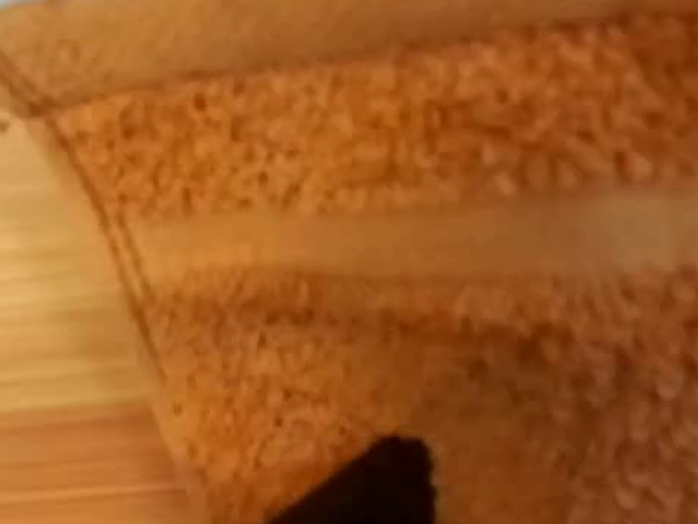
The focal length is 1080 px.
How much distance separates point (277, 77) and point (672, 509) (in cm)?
7.5

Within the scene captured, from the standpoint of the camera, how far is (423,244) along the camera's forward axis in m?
0.139

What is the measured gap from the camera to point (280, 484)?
0.150m

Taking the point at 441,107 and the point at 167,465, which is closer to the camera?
the point at 441,107

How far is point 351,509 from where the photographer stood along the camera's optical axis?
0.122m

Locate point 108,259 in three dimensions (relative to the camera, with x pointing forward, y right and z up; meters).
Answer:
(0.148, -0.031, 0.000)

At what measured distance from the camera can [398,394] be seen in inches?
5.70

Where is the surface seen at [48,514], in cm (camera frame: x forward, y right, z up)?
(16.2, -4.3, -3.6)

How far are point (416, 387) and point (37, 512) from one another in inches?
2.35

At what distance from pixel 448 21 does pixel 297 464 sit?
0.204 ft

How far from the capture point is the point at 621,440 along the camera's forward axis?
0.137 m

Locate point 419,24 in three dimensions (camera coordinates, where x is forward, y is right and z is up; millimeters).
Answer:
(131, 9, 29)

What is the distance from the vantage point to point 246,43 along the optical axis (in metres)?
0.137

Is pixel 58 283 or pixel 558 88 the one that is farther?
pixel 58 283

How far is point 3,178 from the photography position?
0.496 ft

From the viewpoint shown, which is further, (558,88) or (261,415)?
(261,415)

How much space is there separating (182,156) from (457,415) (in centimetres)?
4.9

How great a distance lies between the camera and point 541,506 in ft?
0.467

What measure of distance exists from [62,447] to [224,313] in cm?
3.3

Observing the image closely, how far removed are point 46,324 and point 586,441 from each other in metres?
0.075

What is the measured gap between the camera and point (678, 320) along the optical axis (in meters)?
0.131
